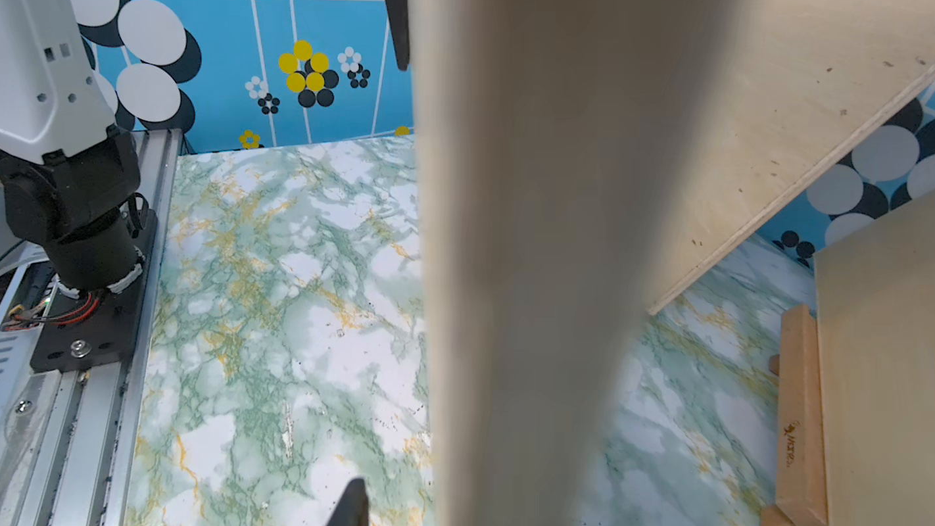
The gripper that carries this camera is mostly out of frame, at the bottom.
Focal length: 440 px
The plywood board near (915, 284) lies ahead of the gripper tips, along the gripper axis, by 9 inches.
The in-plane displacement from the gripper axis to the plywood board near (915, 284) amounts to 15 inches to the right and 3 inches down.
